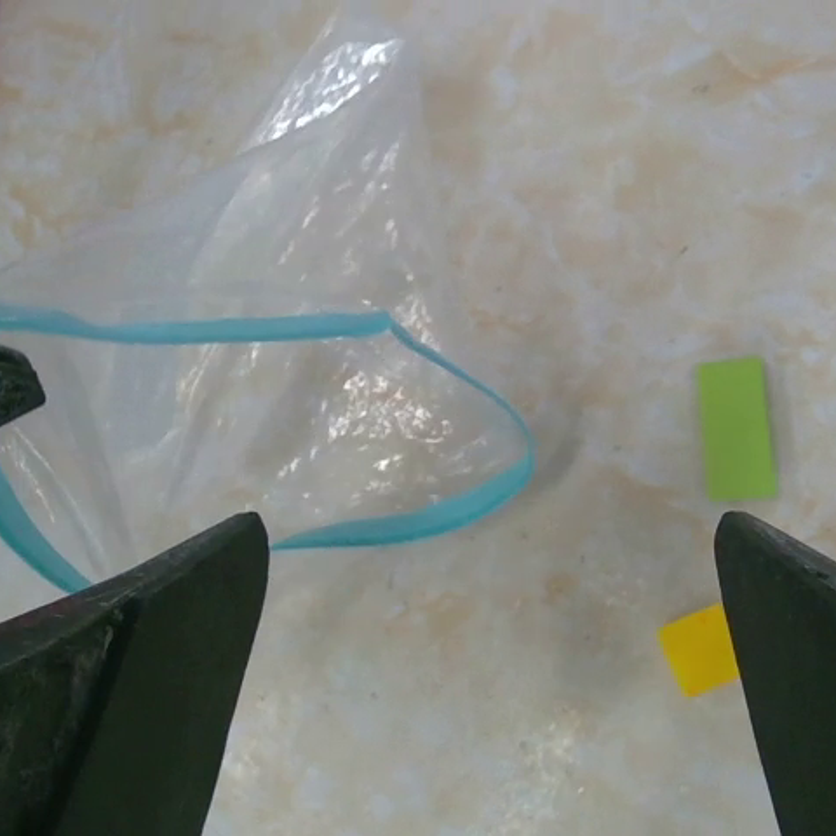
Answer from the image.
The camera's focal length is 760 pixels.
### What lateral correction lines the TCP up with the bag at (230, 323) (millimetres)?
Left by 137 mm.

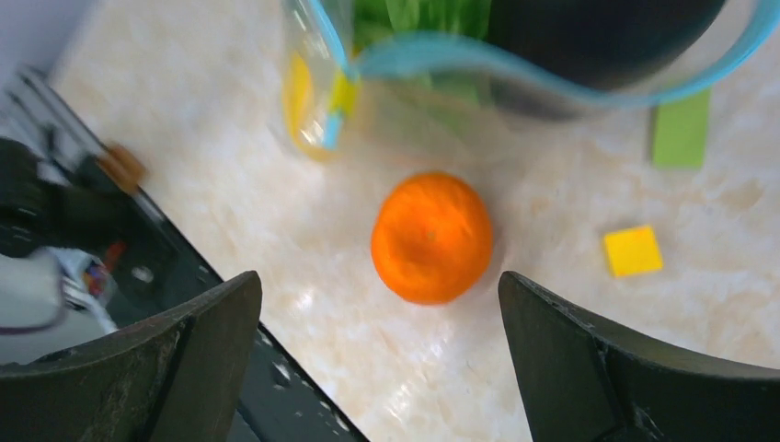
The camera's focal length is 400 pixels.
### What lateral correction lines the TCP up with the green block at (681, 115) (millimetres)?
Right by 177 mm.

